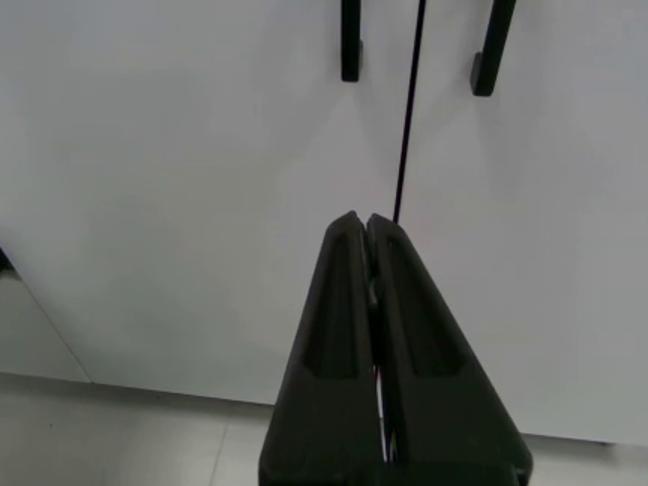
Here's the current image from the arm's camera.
Input: Distance of the point at (438,138) from the lens in mm? Tell me briefly.
Output: Close to 343 millimetres.
Input: Find out if the point at (306,95) is farther than 230 millimetres from the camera
Answer yes or no.
Output: yes
Input: What's the distance from my viewpoint to the point at (569,176) in mm? Tell me briefly.
Output: Approximately 355 millimetres.
Input: Camera distance of the point at (269,81) in mm? Tell me briefly.
Output: 325 millimetres, roughly.
